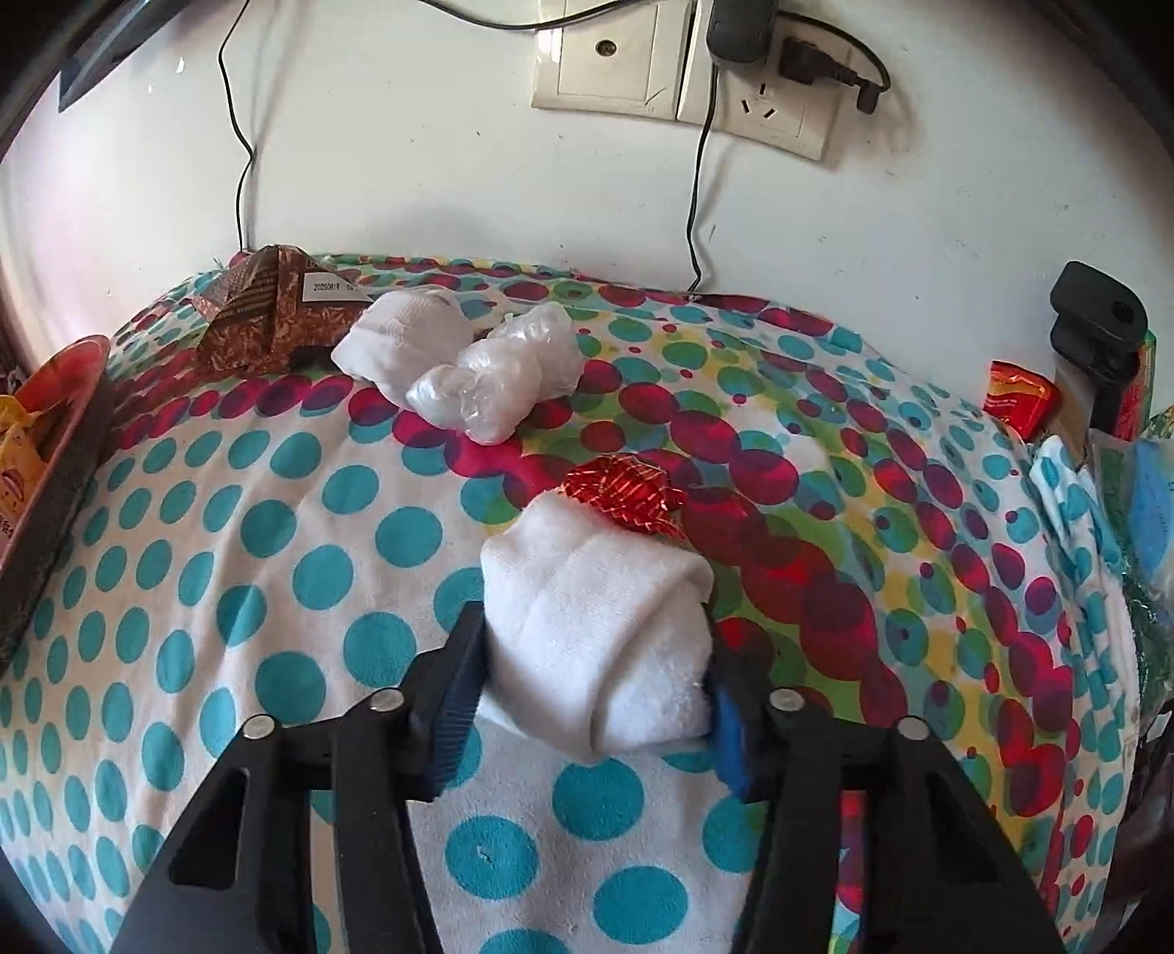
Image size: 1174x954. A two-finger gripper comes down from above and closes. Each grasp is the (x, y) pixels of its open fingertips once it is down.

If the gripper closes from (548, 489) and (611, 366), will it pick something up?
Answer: No

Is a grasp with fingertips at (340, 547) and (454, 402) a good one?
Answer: No

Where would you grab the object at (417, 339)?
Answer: [[333, 422], [488, 328]]

